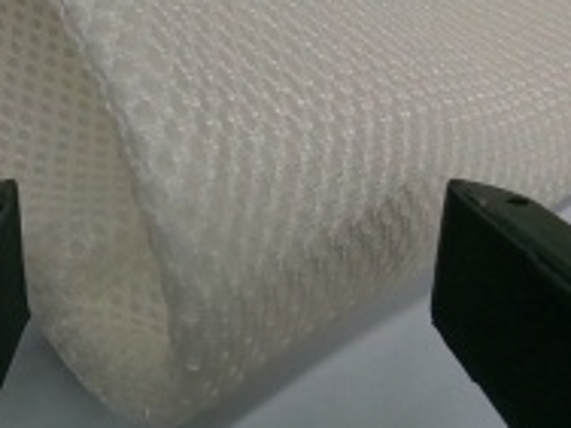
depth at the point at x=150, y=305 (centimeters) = 11.3
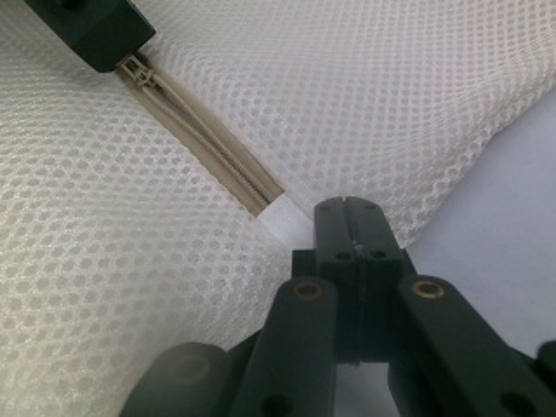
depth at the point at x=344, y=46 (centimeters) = 16.4
